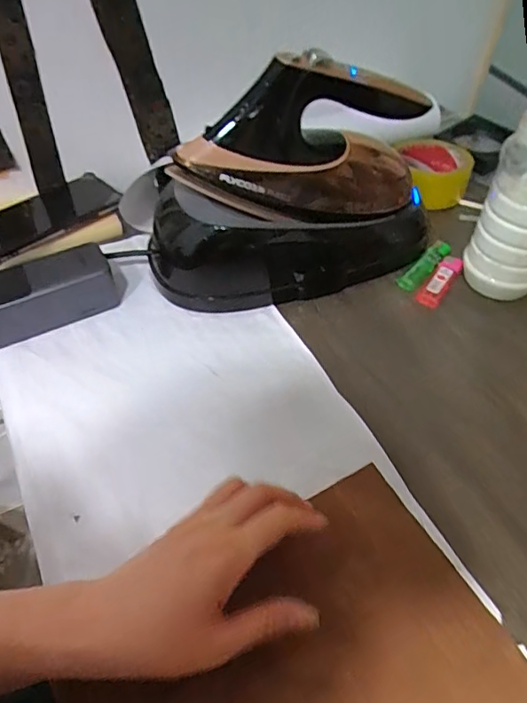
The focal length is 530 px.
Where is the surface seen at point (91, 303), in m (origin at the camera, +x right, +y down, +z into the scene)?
(-0.166, -0.047, 0.513)

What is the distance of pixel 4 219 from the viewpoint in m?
0.590

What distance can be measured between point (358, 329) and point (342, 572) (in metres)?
0.240

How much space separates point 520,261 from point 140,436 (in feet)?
1.242

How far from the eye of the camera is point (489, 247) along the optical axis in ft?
1.659

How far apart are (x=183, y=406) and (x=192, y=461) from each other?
0.052 m

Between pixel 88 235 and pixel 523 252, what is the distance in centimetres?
44.0

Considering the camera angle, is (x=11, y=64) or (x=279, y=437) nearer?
(x=279, y=437)

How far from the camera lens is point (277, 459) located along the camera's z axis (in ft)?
1.368

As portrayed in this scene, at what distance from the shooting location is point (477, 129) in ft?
2.435

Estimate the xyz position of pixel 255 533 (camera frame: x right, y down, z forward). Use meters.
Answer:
(-0.004, 0.108, 0.314)

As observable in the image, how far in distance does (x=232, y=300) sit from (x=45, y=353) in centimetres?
18.4

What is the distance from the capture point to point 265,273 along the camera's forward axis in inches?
20.55

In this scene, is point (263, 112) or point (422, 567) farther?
point (263, 112)

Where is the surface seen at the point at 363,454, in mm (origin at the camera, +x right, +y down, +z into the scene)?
(79, 81, 421)

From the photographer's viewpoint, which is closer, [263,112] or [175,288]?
[263,112]

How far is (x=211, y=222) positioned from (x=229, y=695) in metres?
0.364

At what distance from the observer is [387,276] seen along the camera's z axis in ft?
1.837

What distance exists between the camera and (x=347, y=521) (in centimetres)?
38.3

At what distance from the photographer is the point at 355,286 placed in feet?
1.813

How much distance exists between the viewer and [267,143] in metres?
0.462

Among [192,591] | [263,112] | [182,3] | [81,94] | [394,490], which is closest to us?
[192,591]

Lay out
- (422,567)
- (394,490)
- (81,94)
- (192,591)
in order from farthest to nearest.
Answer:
(81,94) → (394,490) → (422,567) → (192,591)
